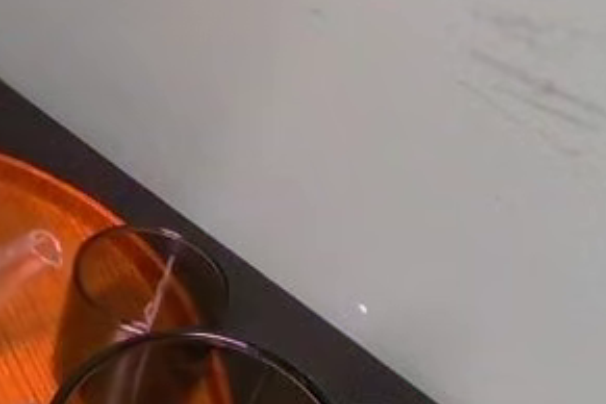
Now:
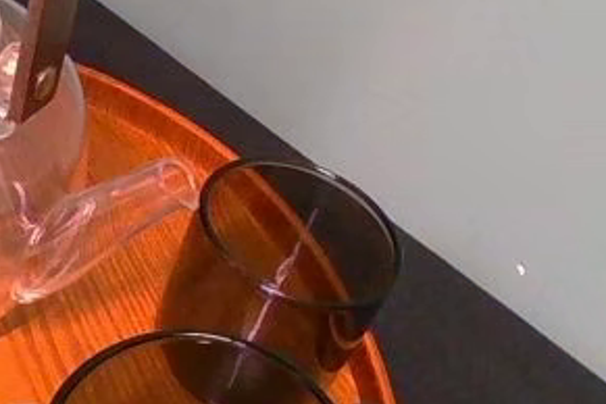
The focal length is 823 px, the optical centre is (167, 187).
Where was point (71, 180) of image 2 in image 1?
out of view
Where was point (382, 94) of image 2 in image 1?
[246, 168]
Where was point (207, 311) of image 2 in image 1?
[84, 345]
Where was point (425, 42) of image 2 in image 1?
[274, 126]
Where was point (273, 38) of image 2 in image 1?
[161, 124]
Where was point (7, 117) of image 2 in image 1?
out of view
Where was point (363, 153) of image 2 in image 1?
[236, 216]
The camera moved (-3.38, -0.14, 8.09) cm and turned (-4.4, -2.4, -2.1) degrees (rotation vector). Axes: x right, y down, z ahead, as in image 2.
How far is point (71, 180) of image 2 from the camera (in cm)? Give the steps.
Same point in image 1: out of view, so can't triangulate
Depth ≈ 25.2 cm
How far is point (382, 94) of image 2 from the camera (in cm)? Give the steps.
Same point in image 1: (246, 168)
Lens distortion: small
Without the rotation = (246, 168) rotated by (4.4, 2.4, 2.1) degrees = (283, 108)
Parallax in x = 283 - 382 = -99 px
Pixels from centre = 283 - 167 = 116 px
Depth = (focal length · move right - pixels from centre · move ahead) / parallax = (823 · (-3.38) - 116 · 8.09) / (-99) = (-2781.74 - 938.44) / (-99) = -3720.18 / (-99) = 37.6 cm
